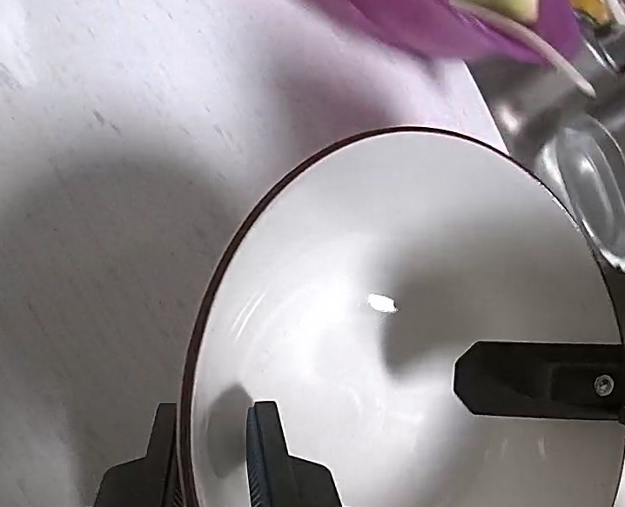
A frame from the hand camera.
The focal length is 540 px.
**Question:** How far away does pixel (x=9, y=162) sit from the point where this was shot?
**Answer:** 0.173 m

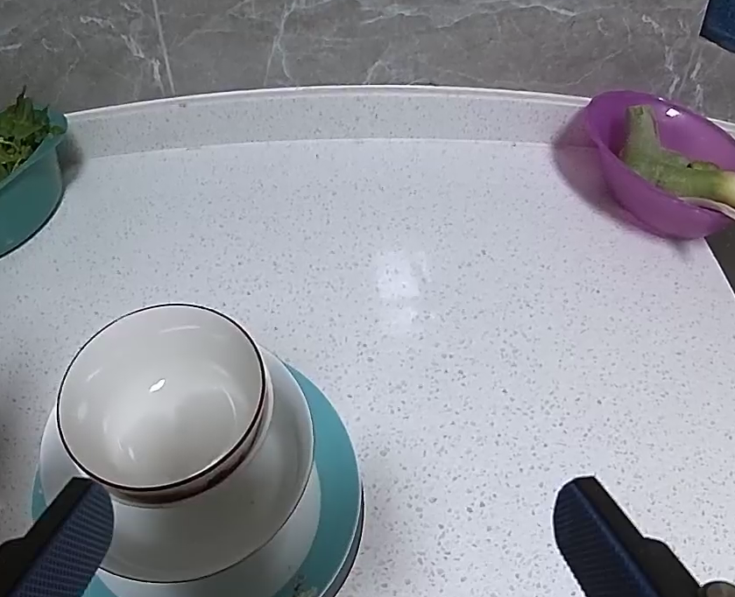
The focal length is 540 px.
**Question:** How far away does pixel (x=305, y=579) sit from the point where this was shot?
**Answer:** 0.255 m

